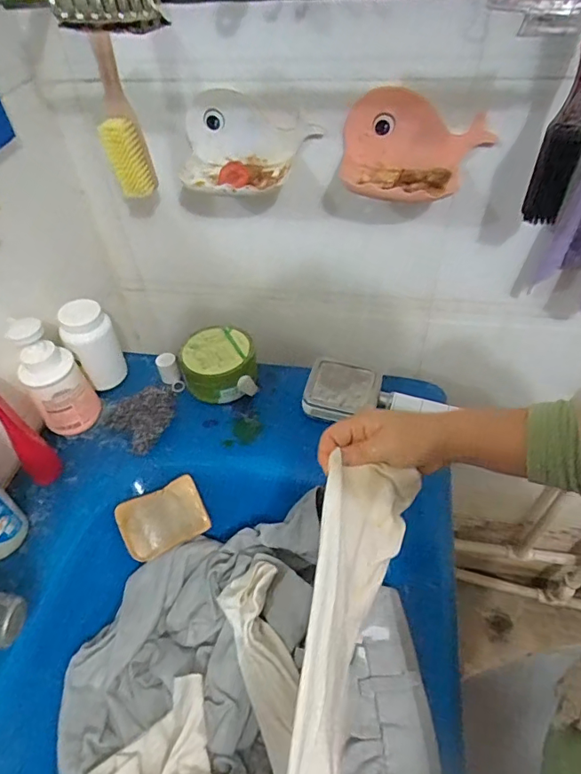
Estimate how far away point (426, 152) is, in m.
0.508
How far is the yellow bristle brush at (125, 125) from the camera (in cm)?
53.1
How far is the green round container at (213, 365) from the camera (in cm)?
70.3
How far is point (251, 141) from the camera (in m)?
0.536
